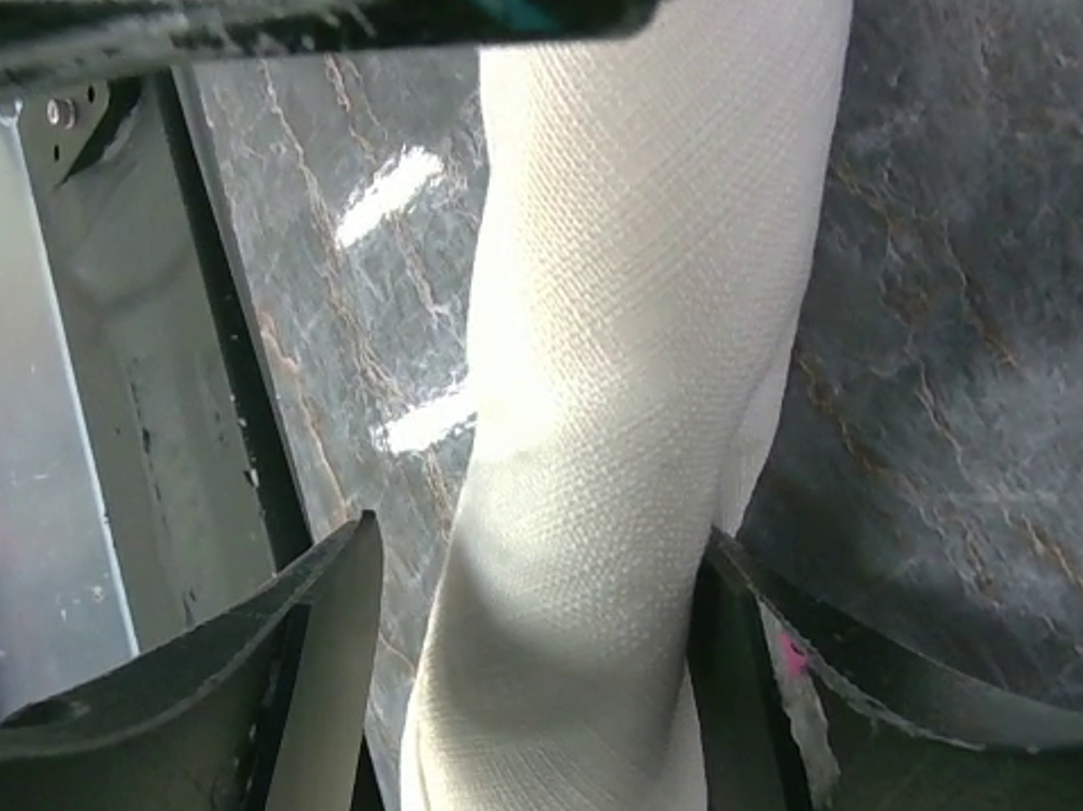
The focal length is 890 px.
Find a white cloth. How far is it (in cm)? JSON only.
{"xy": [644, 257], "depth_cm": 11.1}
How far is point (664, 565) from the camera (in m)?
0.121
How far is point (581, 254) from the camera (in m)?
0.113
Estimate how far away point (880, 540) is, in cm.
13.1
